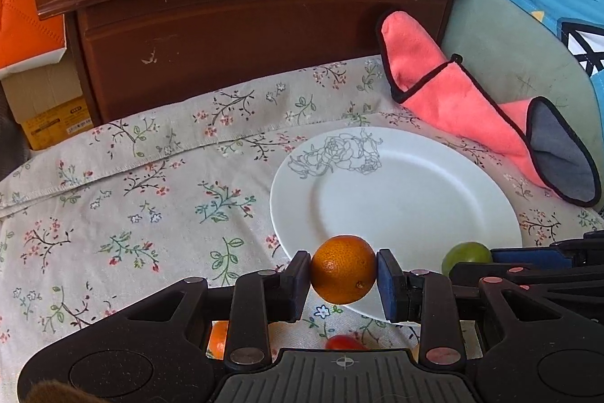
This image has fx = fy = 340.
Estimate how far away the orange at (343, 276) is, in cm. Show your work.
Actual size ≈ 3.0 cm
Endpoints: (343, 235), (343, 304)
Size in pixels = 304 − 235 = 69 px
Depth = focal length × actual size ÷ size in pixels = 340 × 3.0 ÷ 69 = 14.8 cm
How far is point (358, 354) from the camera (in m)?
0.06
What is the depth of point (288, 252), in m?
0.21
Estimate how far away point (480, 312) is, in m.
0.09
